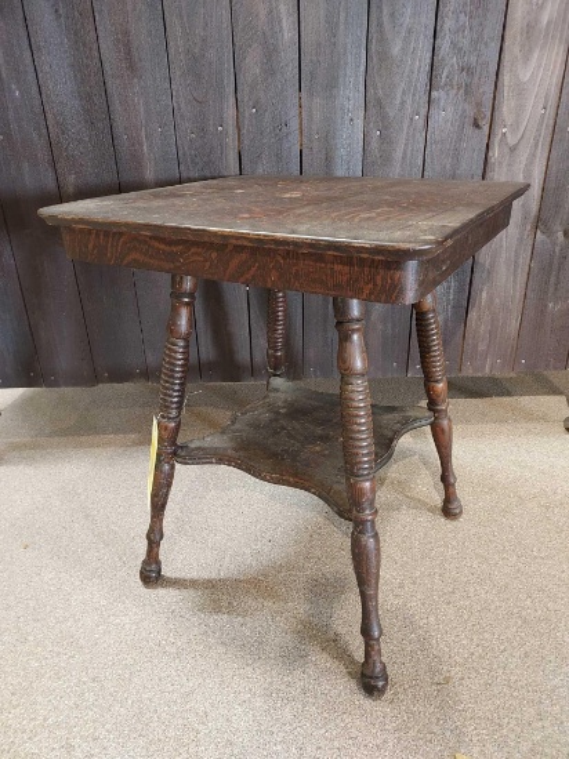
wondering how long the lower shelf near 297,440 is
A: 0.47 metres
B: 0.24 metres

A

Is it the lower shelf near 297,440 or the square table top near 296,231 that's closer to the camera?
A: the square table top
B: the lower shelf

A

Before I go further, how long is the spiral turned leg near 359,483?
A: 0.92 metres
B: 0.38 metres
C: 0.59 metres

C

